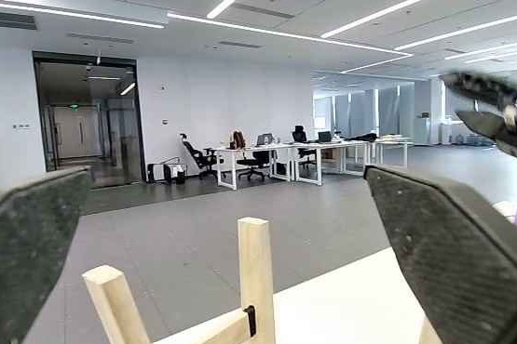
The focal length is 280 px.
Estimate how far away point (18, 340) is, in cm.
6.2
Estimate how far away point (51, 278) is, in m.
0.075
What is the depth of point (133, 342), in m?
0.197
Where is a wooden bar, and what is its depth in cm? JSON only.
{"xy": [253, 244], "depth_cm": 28.8}
